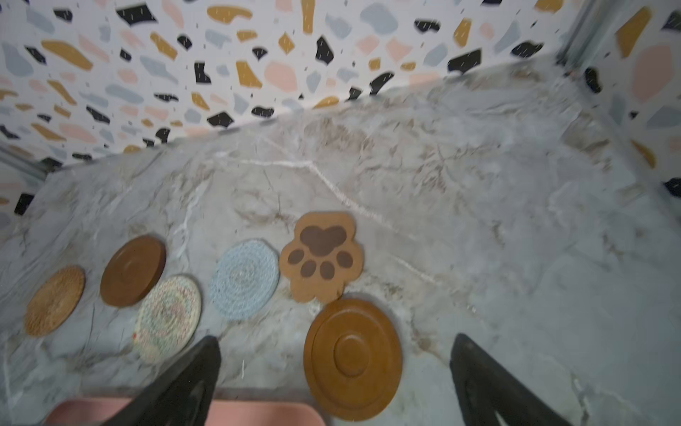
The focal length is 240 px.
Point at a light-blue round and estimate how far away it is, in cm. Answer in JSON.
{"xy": [244, 281], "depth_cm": 33.7}
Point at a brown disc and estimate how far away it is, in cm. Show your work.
Location: (353, 349)
Edge pixels: (303, 359), (402, 359)
Size in pixels = 402 − 303 = 99 px
Physical size ≈ 10.9 cm
Distance = focal length × physical size ÷ size in pixels = 240 × 10.9 ÷ 99 = 26.4 cm
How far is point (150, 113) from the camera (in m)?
0.510
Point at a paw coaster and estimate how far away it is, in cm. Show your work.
Location: (322, 258)
Edge pixels: (320, 212), (322, 302)
Size in pixels = √((322 − 320)² + (302 − 212)²) = 90 px
Physical size ≈ 11.8 cm
Distance = focal length × physical size ÷ size in pixels = 240 × 11.8 ÷ 90 = 31.5 cm
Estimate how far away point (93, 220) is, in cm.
48.2
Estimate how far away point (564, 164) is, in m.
0.309
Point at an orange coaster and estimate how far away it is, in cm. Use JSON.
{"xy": [53, 304], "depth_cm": 40.3}
